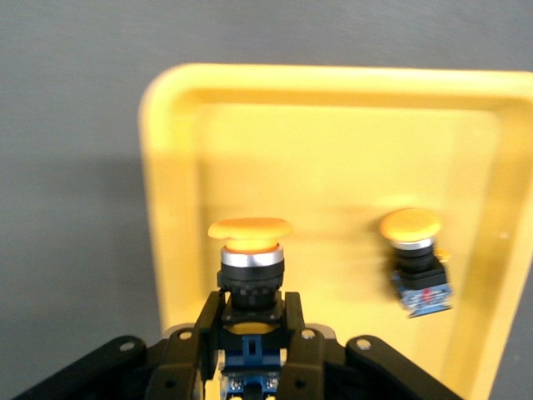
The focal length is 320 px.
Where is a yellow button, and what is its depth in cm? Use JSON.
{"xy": [246, 235], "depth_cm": 14.2}
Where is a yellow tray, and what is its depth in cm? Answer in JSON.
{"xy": [325, 149], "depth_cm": 23.5}
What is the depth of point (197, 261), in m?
0.262
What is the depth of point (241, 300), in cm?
14.0
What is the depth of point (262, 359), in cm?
12.9
